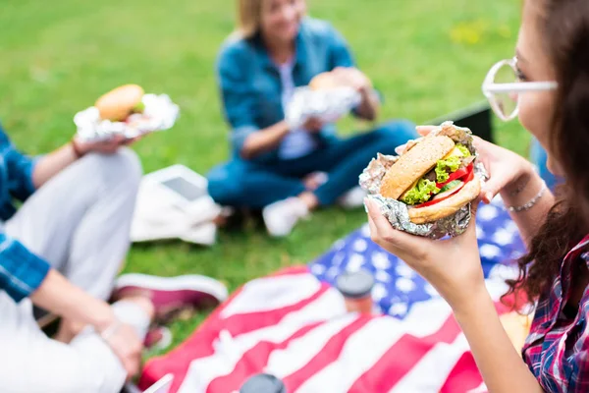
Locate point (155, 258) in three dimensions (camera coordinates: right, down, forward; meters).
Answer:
(-0.70, 0.31, 3.02)

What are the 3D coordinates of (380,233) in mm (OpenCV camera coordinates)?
(186, 80, 1294)

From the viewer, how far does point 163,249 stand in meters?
3.09

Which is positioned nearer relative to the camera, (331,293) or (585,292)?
(585,292)

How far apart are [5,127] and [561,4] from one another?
456 centimetres

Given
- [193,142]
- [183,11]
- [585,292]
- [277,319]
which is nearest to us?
[585,292]

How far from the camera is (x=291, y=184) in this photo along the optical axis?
3297 millimetres

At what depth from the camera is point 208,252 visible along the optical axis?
3.02 metres

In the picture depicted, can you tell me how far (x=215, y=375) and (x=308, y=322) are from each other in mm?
424

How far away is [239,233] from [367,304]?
1230mm

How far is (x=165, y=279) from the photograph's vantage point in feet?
8.52

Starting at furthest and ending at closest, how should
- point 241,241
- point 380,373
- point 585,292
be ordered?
point 241,241 → point 380,373 → point 585,292

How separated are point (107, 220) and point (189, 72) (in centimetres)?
343

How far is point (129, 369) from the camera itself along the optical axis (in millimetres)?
2031

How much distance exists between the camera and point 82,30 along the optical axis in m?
6.84

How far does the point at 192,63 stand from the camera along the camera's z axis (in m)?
5.69

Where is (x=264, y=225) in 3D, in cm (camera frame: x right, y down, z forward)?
(-16, 16, 324)

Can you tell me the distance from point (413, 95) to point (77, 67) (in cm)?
334

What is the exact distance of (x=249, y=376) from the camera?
1.80 meters

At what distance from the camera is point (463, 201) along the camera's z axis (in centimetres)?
131

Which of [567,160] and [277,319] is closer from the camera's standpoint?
[567,160]

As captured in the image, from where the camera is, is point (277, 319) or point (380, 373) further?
point (277, 319)

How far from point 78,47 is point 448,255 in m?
5.94
